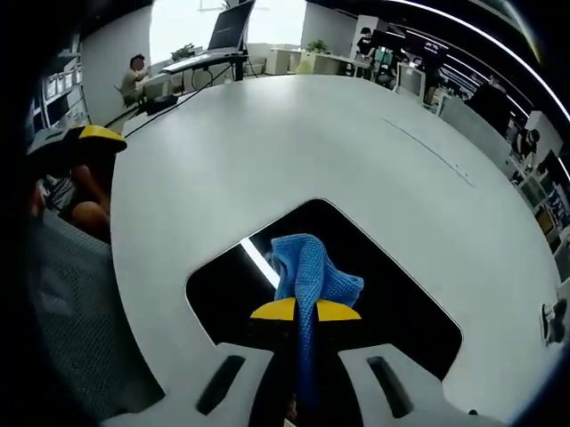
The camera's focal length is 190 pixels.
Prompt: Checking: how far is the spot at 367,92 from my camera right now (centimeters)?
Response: ~57.8 centimetres.

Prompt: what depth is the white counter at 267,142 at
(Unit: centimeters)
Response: ~25.4 centimetres.

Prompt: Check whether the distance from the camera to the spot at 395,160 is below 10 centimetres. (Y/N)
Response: N.

